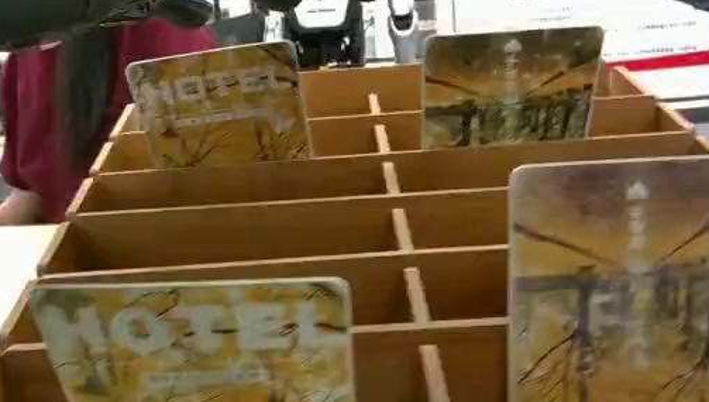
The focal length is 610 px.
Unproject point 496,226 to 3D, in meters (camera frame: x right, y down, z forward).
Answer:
(0.034, 0.006, 0.153)

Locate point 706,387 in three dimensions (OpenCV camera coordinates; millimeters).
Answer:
(63, 33, 118)

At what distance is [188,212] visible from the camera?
150 mm

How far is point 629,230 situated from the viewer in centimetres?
11.1

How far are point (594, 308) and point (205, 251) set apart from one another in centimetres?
8.9

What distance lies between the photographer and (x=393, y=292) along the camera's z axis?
0.133 meters

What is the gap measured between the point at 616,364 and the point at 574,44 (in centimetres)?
8.0

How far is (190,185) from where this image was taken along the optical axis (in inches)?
6.57

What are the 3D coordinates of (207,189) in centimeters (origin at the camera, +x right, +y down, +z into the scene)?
(-4.2, -0.3, 16.7)

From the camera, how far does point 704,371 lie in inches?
4.61

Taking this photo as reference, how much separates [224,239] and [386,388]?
0.190ft

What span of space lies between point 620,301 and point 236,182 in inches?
3.89

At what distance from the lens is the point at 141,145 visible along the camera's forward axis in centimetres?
18.4

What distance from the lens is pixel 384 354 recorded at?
0.114 m

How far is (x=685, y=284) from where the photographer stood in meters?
0.114

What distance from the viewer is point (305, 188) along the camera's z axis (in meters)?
0.167
